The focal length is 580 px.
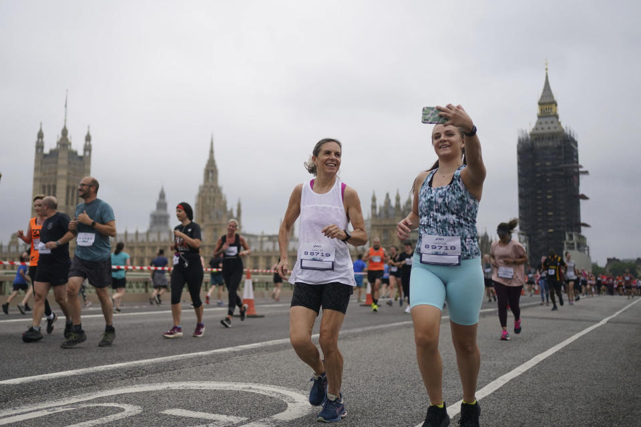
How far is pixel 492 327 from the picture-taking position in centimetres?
1022

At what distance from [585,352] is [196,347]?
4.67 m

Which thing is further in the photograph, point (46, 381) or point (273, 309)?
point (273, 309)

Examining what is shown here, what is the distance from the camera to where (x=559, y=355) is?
6.68 meters

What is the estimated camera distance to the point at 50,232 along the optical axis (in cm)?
743

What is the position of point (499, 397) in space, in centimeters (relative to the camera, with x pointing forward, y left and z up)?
(437, -133, -137)

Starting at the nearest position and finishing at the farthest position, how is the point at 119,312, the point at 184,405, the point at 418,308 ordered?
the point at 418,308 < the point at 184,405 < the point at 119,312

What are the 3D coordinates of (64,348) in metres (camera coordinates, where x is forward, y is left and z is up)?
(6.67, 2.92, -1.54)

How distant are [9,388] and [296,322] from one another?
7.66 ft

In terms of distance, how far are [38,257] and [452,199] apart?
6.62m

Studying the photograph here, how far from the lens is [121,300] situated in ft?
62.1

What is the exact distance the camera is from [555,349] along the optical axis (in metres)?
7.22

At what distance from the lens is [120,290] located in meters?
14.7

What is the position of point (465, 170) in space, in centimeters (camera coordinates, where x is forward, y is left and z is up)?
(338, -84, 25)

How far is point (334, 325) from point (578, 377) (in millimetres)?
2844

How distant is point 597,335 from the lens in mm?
9164

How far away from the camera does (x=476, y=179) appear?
3322mm

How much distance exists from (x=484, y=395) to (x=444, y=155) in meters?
1.99

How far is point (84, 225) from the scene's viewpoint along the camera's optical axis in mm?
7055

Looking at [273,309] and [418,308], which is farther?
[273,309]

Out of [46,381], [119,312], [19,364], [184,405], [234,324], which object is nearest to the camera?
[184,405]

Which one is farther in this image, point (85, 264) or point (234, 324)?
point (234, 324)

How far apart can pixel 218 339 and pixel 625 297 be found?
36.3m
